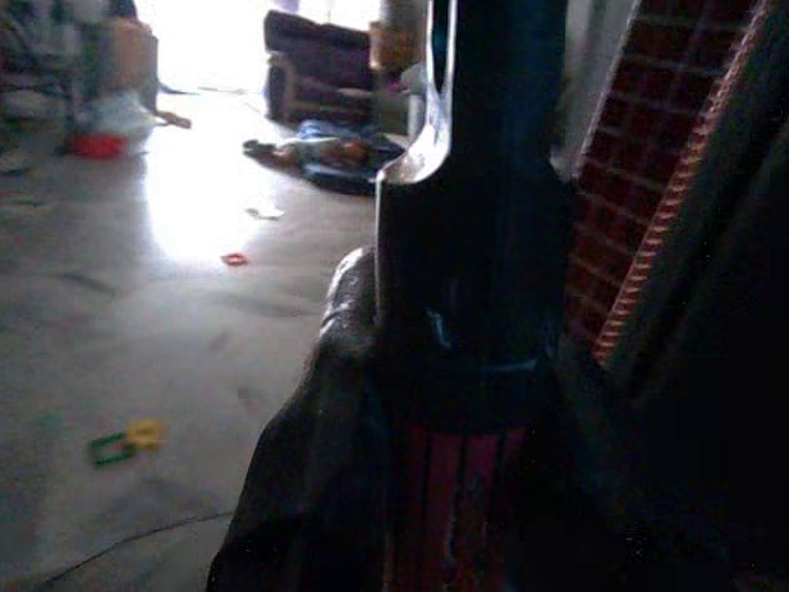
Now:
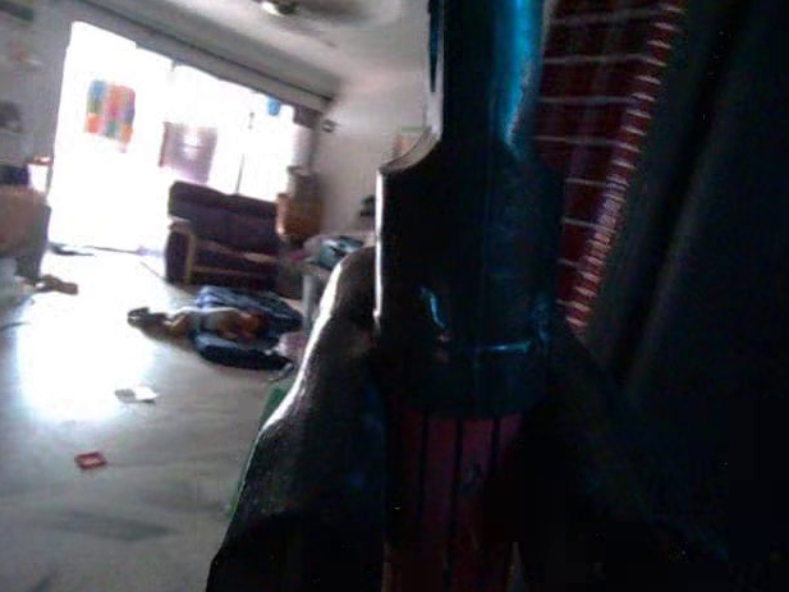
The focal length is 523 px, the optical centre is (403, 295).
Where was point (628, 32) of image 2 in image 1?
out of view
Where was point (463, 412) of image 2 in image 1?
on the gripper
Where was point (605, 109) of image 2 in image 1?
out of view
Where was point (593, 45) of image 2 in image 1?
out of view
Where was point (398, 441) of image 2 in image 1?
on the gripper
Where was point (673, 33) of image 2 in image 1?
out of view
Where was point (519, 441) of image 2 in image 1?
on the gripper
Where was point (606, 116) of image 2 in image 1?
out of view
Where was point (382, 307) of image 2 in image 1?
on the gripper
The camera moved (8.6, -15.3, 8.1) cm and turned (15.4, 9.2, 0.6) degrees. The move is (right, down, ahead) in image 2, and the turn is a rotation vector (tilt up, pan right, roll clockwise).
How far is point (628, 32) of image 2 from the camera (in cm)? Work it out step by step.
In image 1: out of view, so can't triangulate
Depth ≈ 63.9 cm
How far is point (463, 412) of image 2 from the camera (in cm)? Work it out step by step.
In image 1: it moves with the camera, so can't triangulate
Depth ≈ 6.2 cm
